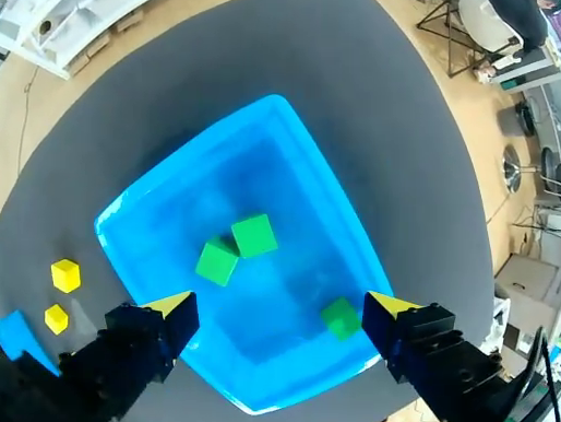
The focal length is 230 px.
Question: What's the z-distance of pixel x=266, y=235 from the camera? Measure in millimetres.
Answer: 179mm

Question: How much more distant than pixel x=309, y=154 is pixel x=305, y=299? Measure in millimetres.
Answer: 78mm

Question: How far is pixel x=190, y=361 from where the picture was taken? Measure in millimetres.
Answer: 151mm

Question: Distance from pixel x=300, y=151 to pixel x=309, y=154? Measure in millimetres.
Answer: 8mm

